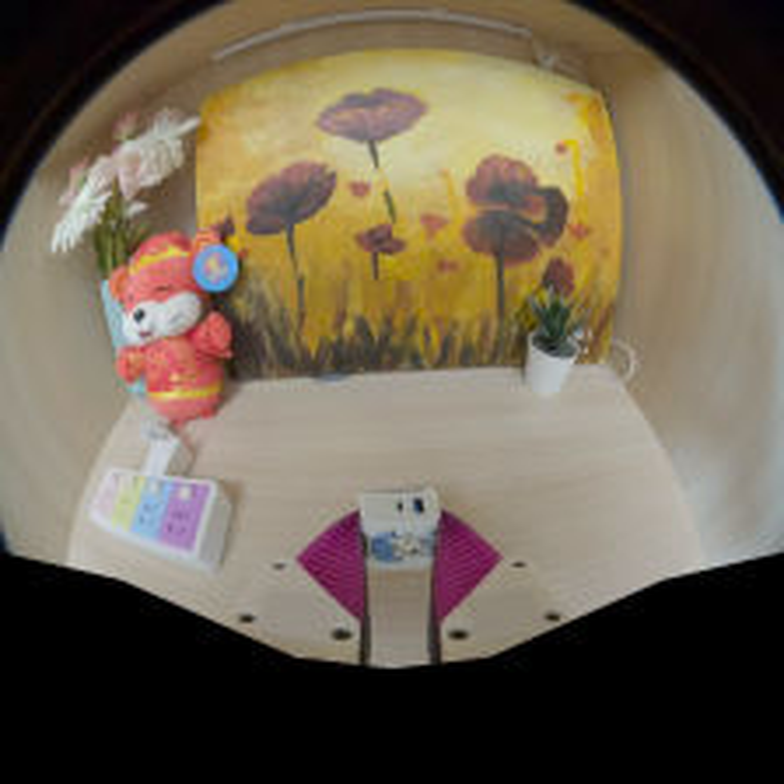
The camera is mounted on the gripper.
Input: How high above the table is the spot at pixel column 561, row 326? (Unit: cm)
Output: 8.0
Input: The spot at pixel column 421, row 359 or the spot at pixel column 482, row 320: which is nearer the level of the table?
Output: spot at pixel column 421, row 359
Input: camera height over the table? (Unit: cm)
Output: 22.4
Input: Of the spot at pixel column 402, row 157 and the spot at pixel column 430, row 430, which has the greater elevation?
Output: spot at pixel column 402, row 157
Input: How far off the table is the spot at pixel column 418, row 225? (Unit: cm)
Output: 16.7
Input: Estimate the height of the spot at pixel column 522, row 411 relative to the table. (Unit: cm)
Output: 0.0
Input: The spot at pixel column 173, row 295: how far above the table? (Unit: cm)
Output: 15.4
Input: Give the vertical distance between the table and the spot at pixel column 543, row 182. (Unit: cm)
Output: 22.3
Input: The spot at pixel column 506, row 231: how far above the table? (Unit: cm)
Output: 16.2
